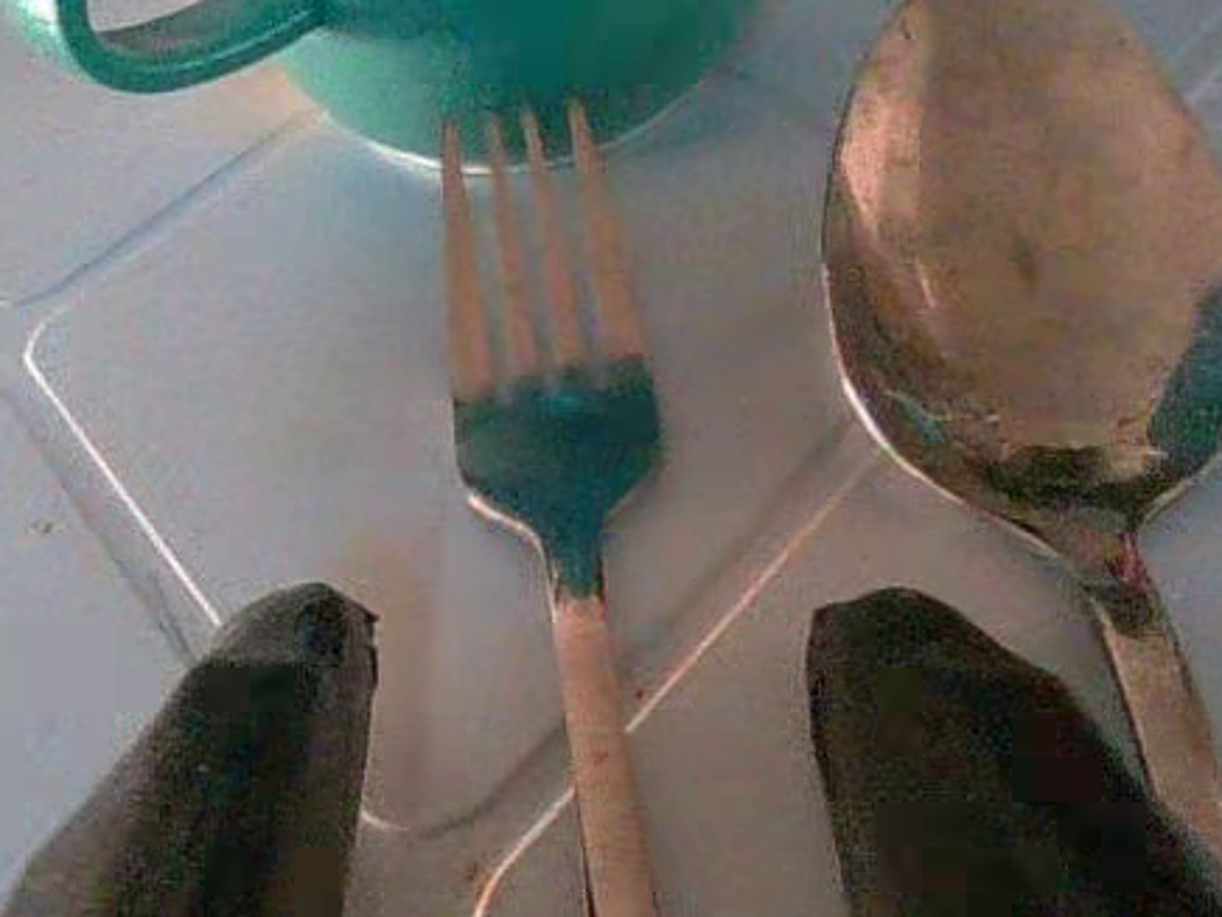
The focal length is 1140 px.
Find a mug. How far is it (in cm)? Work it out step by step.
Pixel: (413, 15)
Opposite edges: (23, 30), (738, 30)
Size in the image = 738 - 23 = 715 px
Physical size ≈ 8.4 cm
Distance from the camera = focal length * physical size / size in the image = 1140 * 8.4 / 715 = 13.4 cm
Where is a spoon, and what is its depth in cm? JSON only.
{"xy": [1044, 284], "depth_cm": 10.6}
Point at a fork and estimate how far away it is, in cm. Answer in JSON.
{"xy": [559, 438], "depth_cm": 12.3}
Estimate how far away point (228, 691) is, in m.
0.082
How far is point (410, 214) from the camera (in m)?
0.155
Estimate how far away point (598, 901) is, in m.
0.095
